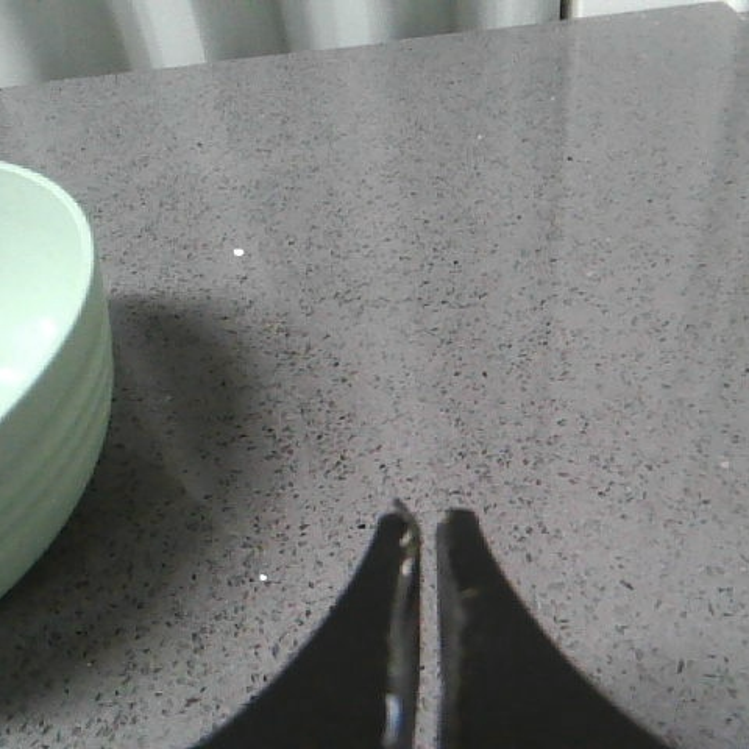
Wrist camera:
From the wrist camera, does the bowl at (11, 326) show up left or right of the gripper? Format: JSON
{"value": "left"}

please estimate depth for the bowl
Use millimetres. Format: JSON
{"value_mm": 306}

